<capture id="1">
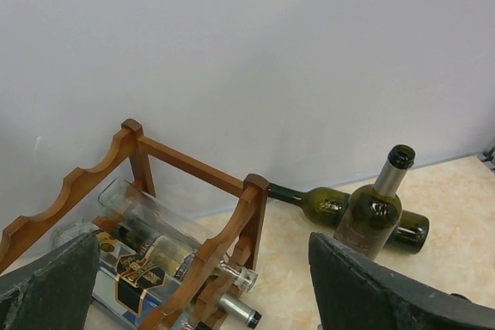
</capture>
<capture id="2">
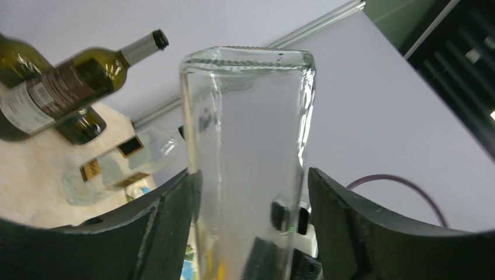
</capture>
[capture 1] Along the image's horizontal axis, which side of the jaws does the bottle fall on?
right
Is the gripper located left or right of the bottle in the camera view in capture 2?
right
